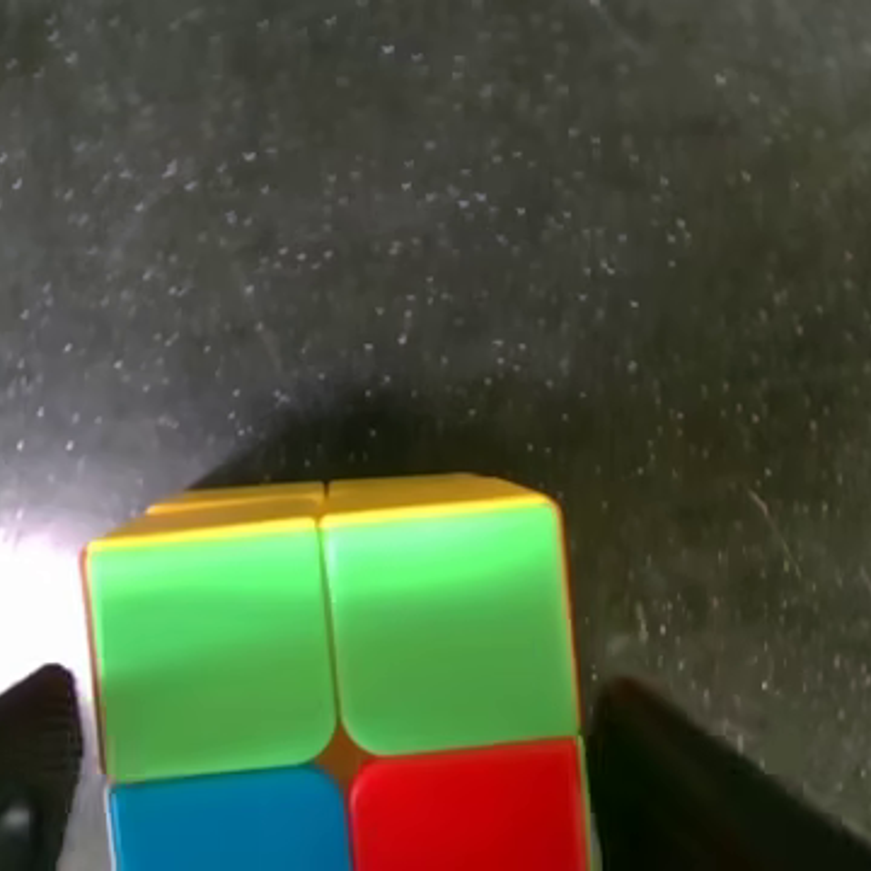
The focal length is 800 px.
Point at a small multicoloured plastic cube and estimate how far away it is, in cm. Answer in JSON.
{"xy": [335, 649], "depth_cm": 7.8}
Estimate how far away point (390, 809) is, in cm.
7.8
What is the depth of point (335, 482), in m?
0.125
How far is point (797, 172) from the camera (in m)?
0.129
